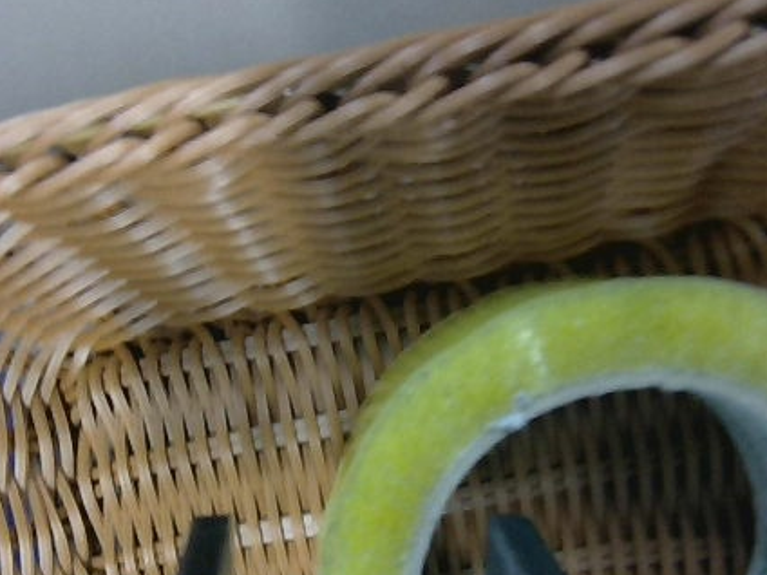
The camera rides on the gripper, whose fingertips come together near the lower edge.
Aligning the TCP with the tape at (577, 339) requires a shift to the right.
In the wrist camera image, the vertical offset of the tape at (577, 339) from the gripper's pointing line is 4.5 cm up.
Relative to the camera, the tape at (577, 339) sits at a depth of 14.2 cm.
